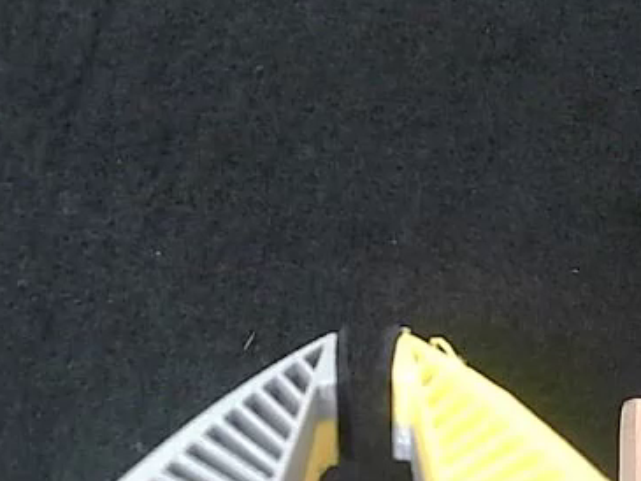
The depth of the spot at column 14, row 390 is 172mm.
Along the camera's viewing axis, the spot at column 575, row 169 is 197mm out.
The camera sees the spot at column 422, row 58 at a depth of 207mm.
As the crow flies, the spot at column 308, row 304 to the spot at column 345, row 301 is 8mm.
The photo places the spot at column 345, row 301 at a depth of 182mm.
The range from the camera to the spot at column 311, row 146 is 196mm.
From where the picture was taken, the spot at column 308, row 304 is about 181mm away.
